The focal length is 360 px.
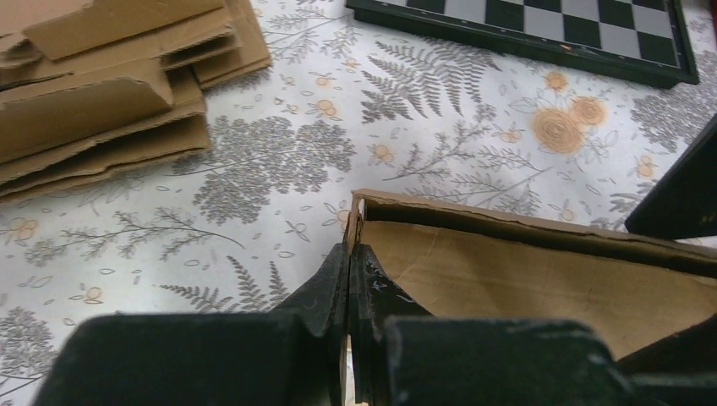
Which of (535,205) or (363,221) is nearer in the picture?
(363,221)

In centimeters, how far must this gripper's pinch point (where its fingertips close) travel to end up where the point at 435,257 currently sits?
3.6

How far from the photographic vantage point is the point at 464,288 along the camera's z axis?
15.4 centimetres

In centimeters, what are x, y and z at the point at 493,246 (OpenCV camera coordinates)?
(5.9, 1.8, 16.1)

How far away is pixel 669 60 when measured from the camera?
12.72 inches

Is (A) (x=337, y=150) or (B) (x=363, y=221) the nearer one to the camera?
(B) (x=363, y=221)

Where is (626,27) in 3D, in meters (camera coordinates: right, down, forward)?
(0.247, -0.167, 0.334)

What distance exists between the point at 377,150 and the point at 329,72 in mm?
84

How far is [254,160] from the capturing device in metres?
0.27

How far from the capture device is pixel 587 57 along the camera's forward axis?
1.034 ft

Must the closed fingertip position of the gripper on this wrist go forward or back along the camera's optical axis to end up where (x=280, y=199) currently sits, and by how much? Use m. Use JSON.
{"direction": "forward", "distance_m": 0.107}

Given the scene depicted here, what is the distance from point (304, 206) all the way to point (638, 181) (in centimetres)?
26.9

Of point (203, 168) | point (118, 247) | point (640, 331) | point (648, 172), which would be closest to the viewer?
point (640, 331)

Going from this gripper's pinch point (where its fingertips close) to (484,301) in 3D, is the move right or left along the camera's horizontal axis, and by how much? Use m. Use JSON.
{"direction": "right", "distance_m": 0.055}

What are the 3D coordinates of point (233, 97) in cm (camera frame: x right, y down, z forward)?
(-10.0, -8.6, 28.5)

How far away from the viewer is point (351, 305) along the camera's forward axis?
0.08 m

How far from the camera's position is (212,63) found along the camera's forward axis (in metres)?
0.27

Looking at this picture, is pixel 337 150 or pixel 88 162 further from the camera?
pixel 337 150

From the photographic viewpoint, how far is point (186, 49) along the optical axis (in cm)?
24.2

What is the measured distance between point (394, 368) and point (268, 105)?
28.2 centimetres

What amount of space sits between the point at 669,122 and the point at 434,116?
21.7cm

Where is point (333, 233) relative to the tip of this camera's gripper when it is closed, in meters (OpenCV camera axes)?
(-0.016, 0.000, 0.101)

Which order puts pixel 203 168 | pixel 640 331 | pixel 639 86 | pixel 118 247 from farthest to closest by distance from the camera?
pixel 639 86 → pixel 203 168 → pixel 118 247 → pixel 640 331

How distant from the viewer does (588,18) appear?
13.12 inches

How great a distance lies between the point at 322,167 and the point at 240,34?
0.408ft

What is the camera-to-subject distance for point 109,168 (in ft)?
0.71

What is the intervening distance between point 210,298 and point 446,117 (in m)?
0.22
